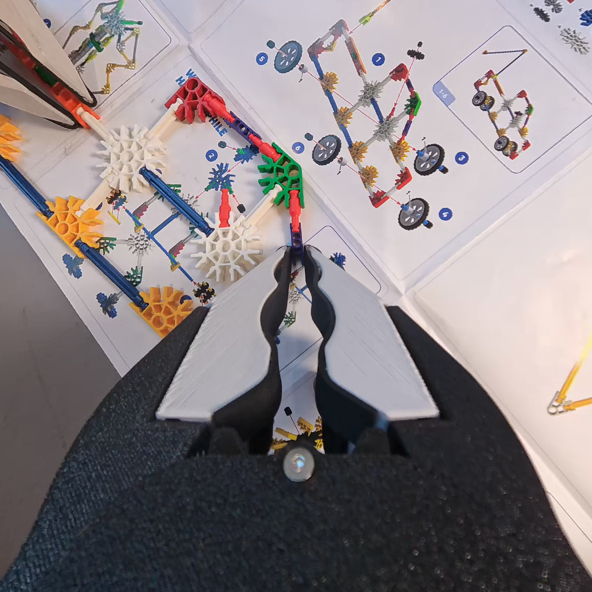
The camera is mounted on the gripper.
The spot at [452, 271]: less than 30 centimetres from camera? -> yes
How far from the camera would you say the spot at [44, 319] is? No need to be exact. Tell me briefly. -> Depth: 17 centimetres.
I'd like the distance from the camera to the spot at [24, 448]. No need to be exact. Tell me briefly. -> Close to 17 centimetres.
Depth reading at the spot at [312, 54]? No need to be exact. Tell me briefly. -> Approximately 15 centimetres.
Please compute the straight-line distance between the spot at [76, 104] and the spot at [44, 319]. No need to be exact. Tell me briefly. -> The distance is about 12 centimetres.
